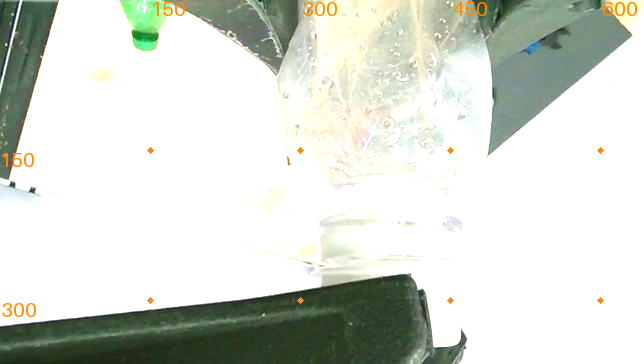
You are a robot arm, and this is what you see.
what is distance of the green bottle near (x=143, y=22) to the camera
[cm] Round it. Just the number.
54
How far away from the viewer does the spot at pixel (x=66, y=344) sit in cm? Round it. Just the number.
8
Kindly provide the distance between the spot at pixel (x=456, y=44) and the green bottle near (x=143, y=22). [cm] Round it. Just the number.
54
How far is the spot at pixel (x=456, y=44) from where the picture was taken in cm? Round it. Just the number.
9
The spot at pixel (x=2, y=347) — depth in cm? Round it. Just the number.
8
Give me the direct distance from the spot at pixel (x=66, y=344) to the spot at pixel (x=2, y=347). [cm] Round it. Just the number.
1
